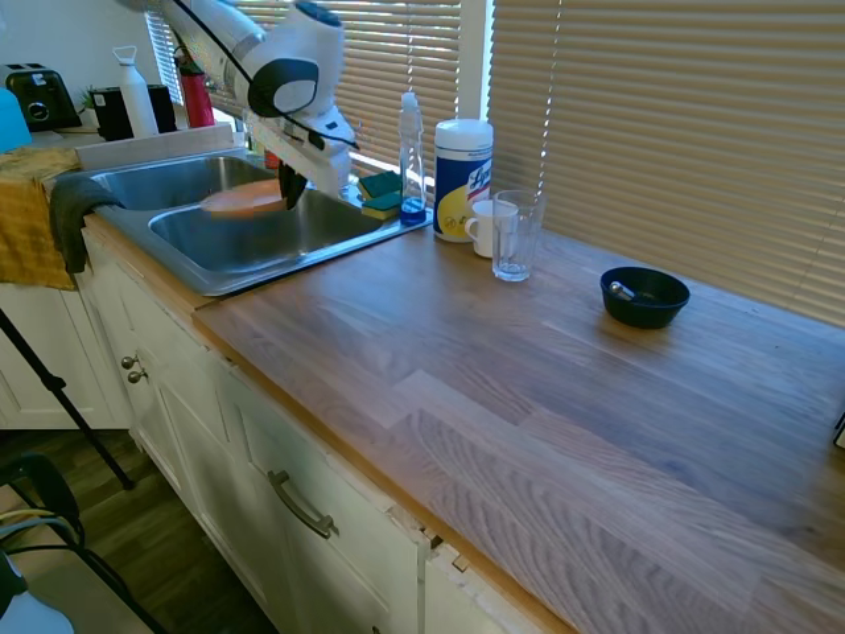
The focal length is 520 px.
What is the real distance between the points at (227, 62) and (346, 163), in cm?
21.9
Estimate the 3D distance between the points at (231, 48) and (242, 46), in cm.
1.5
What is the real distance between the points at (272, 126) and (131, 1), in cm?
36.7
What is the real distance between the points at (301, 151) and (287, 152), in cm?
3.5
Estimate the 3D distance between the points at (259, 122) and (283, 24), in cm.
21.7
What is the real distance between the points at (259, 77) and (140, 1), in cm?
17.6
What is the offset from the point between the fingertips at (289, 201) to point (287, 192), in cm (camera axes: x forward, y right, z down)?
-2.7, 0.2, -1.0
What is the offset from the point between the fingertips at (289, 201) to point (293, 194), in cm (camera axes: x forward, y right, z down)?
-3.4, 1.6, -0.4
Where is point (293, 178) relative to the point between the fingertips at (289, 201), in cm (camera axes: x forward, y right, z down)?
-5.7, 2.1, -2.5
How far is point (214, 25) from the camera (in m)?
0.649
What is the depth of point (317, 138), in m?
0.769
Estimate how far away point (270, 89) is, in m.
0.647
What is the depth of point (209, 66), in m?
0.671
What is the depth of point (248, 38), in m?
0.640
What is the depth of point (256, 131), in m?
0.859
